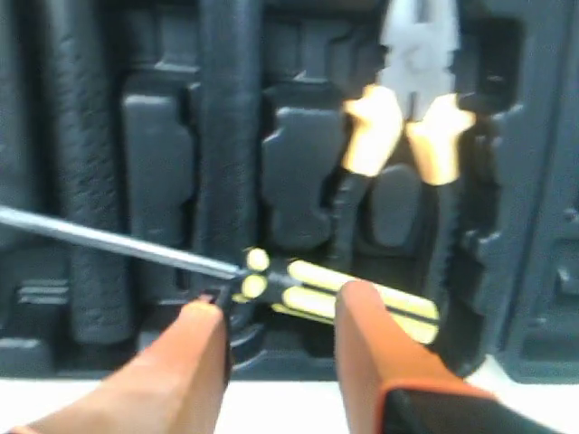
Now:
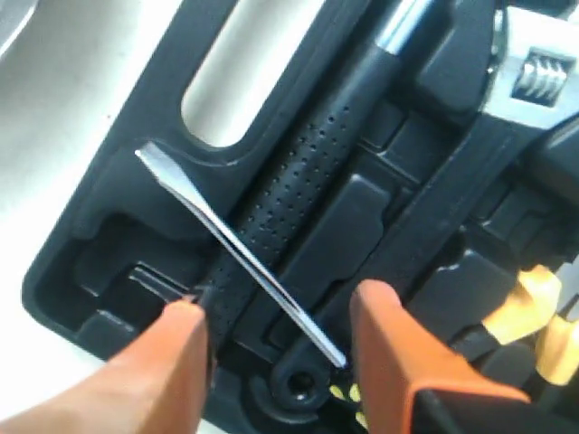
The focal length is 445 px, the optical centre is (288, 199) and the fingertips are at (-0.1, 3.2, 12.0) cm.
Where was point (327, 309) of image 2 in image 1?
[201, 234]
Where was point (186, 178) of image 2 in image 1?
out of view
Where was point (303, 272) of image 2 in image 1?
[150, 213]
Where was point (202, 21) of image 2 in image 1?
out of view
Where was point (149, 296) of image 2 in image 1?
[44, 307]
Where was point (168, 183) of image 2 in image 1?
out of view
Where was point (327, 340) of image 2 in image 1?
[217, 261]
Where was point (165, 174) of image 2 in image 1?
out of view
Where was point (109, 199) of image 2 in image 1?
out of view
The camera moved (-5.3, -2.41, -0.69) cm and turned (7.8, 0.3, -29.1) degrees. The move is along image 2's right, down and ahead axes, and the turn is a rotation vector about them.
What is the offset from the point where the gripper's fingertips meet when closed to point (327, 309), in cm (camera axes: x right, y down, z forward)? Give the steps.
In image 1: (201, 234)
Lens distortion: small
Without the rotation = (201, 234) rotated by (-7.8, -0.3, 29.1) degrees = (176, 245)
Parallax in x = 176 - 327 = -151 px
Pixels from centre = 176 - 288 = -112 px
Depth = (focal length * move right - pixels from centre * move ahead) / parallax = (445 * (-5.3) - (-112) * (-0.69)) / (-151) = (-2358.5 - 77.28) / (-151) = -2435.78 / (-151) = 16.1 cm
Right of the camera = (x - centre x) * depth / focal length = (327 - 288) * 16.1 / 445 = 1.4 cm
Down from the camera = (y - centre y) * depth / focal length = (309 - 199) * 16.1 / 445 = 4.0 cm
Offset = (right, down, depth) - fingertips = (1.4, 4.0, 16.1) - (-0.1, 3.2, 12.0) = (1.5, 0.8, 4.1) cm
Is that point where the fingertips would close? no
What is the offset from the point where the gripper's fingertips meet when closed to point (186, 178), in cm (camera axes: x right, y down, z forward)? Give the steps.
In image 1: out of view, so can't triangulate
Depth by eye ≈ 13.4 cm
Right of the camera = (x - centre x) * depth / focal length = (186 - 288) * 13.4 / 445 = -3.1 cm
Down from the camera = (y - centre y) * depth / focal length = (178 - 199) * 13.4 / 445 = -0.6 cm
Offset = (right, down, depth) - fingertips = (-3.1, -0.6, 13.4) - (-0.1, 3.2, 12.0) = (-3.0, -3.8, 1.4) cm
Is that point where the fingertips would close? no
